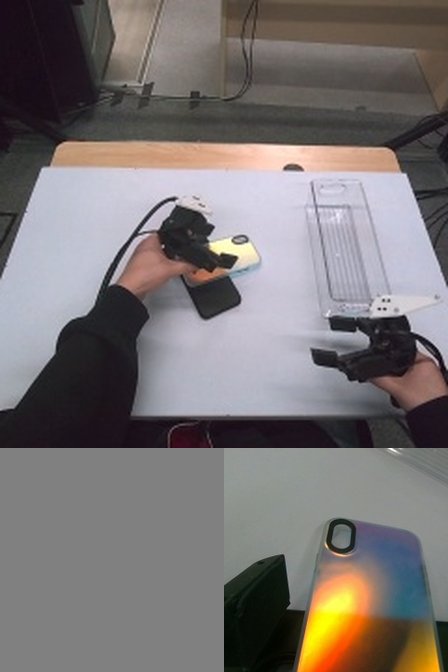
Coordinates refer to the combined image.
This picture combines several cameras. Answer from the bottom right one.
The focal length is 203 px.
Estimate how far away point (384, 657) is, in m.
0.102
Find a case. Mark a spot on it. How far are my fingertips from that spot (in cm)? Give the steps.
Where the fingertips would meet: at (380, 571), depth ≈ 11.2 cm
Case: at (370, 602), depth ≈ 11.5 cm
Forward = object depth - fingertip depth = 11.5 - 11.2 = 0.3 cm
Right of the fingertips ≈ -0.6 cm
Down from the fingertips ≈ 1.8 cm
Straight-line distance = sqrt(forward^2 + right^2 + down^2) = sqrt(0.3^2 + (-0.6)^2 + 1.8^2) = 1.9 cm
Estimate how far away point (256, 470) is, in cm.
16.9
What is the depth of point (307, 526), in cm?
15.3
